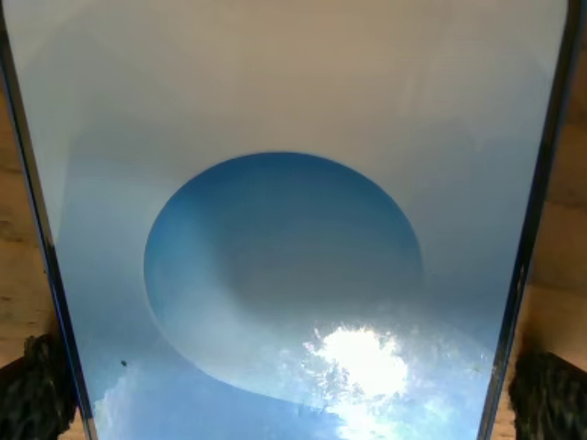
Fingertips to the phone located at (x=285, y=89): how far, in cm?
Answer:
5.8
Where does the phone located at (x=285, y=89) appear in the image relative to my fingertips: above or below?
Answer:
above
